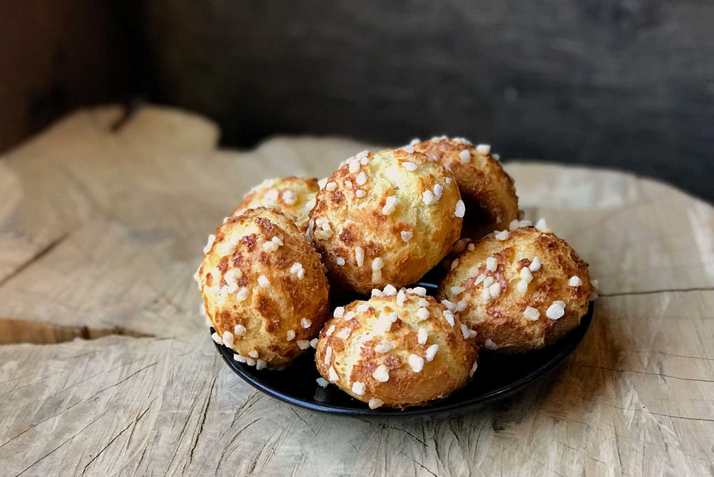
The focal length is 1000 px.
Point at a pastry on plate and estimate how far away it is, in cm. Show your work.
Location: (263, 288)
Endpoints: (249, 210), (277, 366)
Span in the image = sqrt((277 - 249)^2 + (366 - 210)^2) = 158 px
Physical span: about 5.3 cm
Depth = focal length * physical span / span in the image = 1000 * 5.3 / 158 = 33.5 cm
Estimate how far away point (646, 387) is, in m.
0.355
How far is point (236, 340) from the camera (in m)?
0.337
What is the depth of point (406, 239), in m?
0.336
